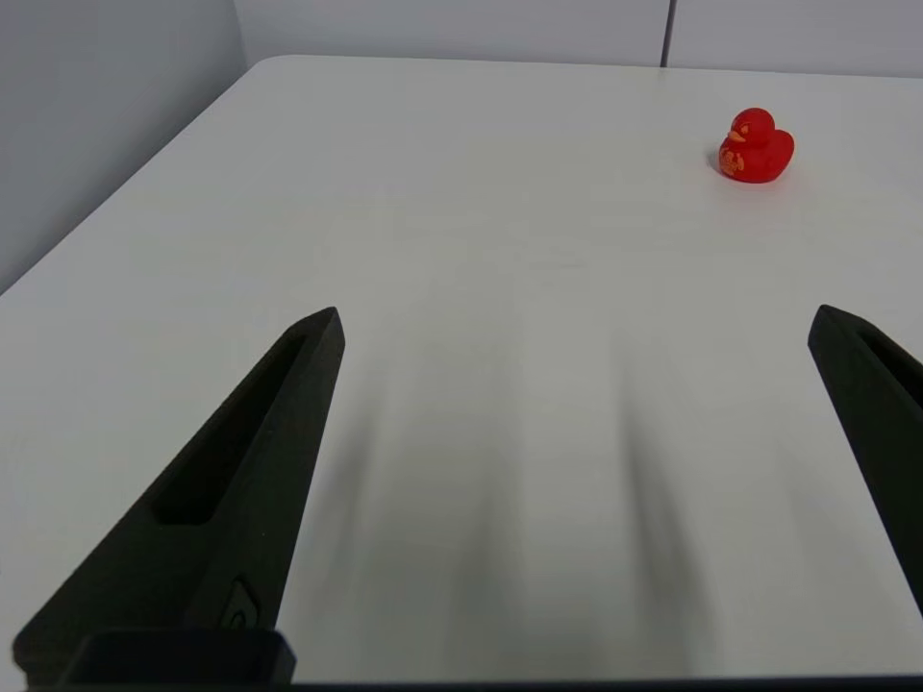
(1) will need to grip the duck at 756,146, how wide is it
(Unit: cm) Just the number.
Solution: 4.4
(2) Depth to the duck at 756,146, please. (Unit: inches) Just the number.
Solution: 15.3
